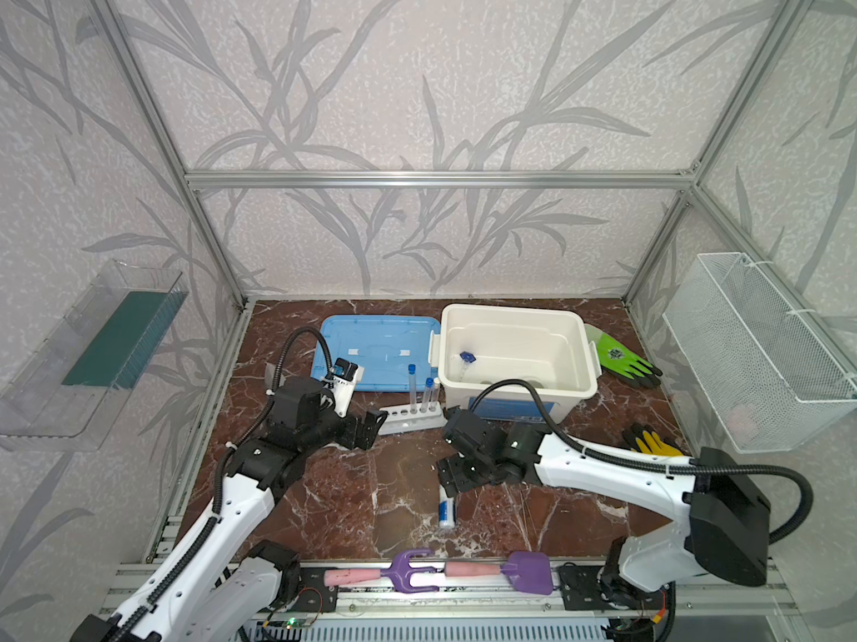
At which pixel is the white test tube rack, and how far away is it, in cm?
(409, 417), 94.7 cm
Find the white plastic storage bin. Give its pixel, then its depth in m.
(476, 346), 1.087 m
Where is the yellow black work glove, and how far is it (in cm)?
(640, 437), 92.9 cm
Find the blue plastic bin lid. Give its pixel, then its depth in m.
(385, 347), 1.120 m
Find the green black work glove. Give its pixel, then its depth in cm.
(614, 356), 109.4 cm
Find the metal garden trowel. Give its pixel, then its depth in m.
(269, 367), 1.108 m
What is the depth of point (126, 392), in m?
0.65
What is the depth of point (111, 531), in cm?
77.2
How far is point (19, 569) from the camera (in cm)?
59.3
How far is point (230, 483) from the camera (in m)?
0.52
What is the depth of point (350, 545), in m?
0.81
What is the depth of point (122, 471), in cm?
80.3
